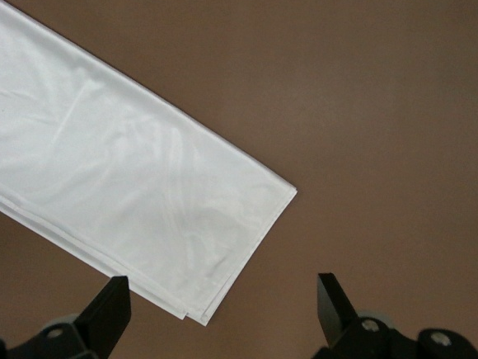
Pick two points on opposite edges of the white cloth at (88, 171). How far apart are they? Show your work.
Real size ~ 35.7 cm
Endpoints: (47, 238), (141, 85)
Apparent size = sqrt((141 - 47)**2 + (238 - 85)**2) = 180 px
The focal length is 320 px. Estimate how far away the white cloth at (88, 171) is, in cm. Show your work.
Depth = focal length * real size / apparent size = 320 * 35.7 / 180 = 63.5 cm
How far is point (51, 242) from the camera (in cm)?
63.4
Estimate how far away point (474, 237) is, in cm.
62.7
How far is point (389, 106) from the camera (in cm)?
60.6
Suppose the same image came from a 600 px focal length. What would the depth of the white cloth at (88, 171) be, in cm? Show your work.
Depth = focal length * real size / apparent size = 600 * 35.7 / 180 = 119.0 cm
